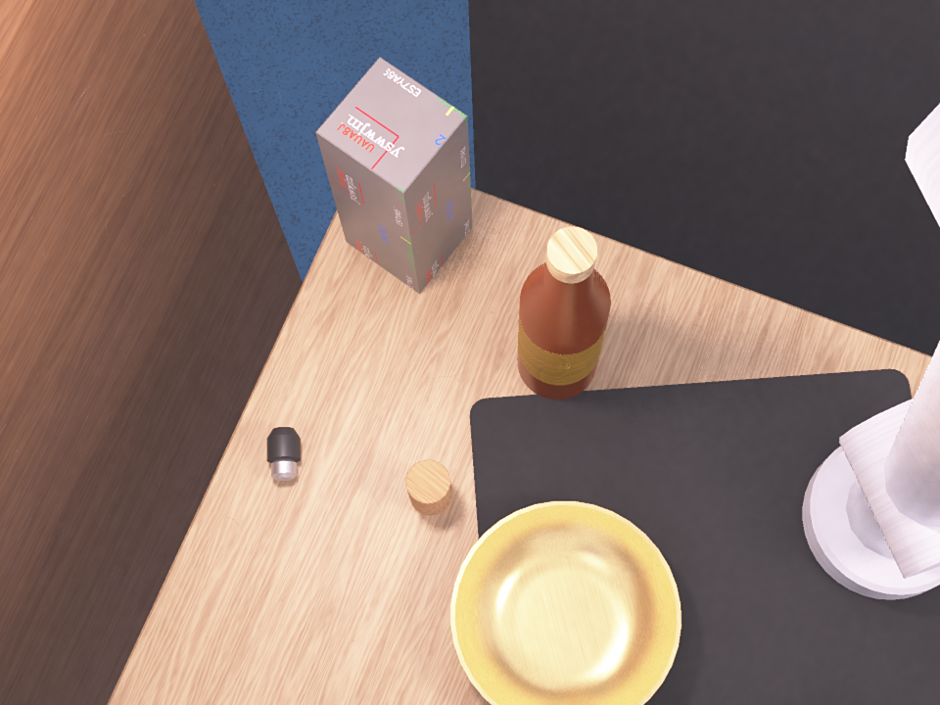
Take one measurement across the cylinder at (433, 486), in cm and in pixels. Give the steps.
Actual size ≈ 3.0 cm
Opposite edges: (408, 491), (450, 483)
Apparent size = √((450 - 408)² + (491 - 483)²) = 43 px
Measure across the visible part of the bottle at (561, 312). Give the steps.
Actual size ≈ 5.8 cm
Opposite edges: (519, 311), (608, 315)
Apparent size = √((608 - 519)² + (315 - 311)²) = 89 px
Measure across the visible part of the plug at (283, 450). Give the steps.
Actual size ≈ 3.8 cm
Opposite edges: (283, 427), (283, 480)
Apparent size = 480 - 427 = 53 px
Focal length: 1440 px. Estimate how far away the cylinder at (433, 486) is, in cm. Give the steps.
Depth = focal length × actual size / apparent size = 1440 × 3.0 / 43 = 100.5 cm
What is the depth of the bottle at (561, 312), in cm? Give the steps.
Depth = focal length × actual size / apparent size = 1440 × 5.8 / 89 = 93.8 cm
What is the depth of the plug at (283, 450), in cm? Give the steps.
Depth = focal length × actual size / apparent size = 1440 × 3.8 / 53 = 103.2 cm
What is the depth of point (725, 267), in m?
1.685
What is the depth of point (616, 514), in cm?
100.8
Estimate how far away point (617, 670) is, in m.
1.003
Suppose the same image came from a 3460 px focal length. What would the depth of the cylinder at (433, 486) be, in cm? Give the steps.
Depth = focal length × actual size / apparent size = 3460 × 3.0 / 43 = 241.4 cm
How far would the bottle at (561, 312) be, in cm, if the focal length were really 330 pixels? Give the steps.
Depth = focal length × actual size / apparent size = 330 × 5.8 / 89 = 21.5 cm
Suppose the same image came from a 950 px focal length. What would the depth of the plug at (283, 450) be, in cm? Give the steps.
Depth = focal length × actual size / apparent size = 950 × 3.8 / 53 = 68.1 cm
